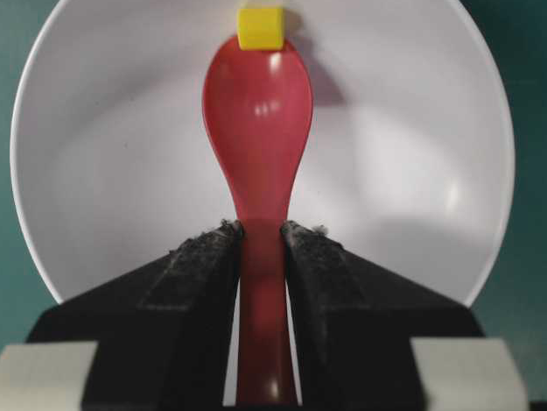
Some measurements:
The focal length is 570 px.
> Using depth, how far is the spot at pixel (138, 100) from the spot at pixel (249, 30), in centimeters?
6.1 cm
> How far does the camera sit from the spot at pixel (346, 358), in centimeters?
7.5 cm
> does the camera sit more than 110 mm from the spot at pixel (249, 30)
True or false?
true
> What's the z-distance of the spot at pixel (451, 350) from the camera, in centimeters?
7.5 cm
